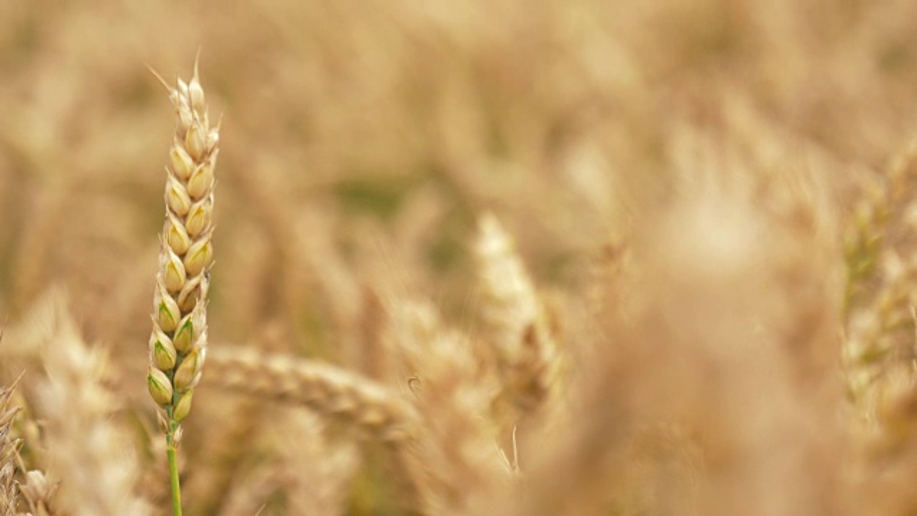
So how long's the spikelet at (x=182, y=258)?
~88mm.

What's the distance from my viewpoint to the spikelet at (x=182, y=258)?
~371mm.

Before I do anything, I need to know how wide the spikelet at (x=182, y=258) is.
~12mm.

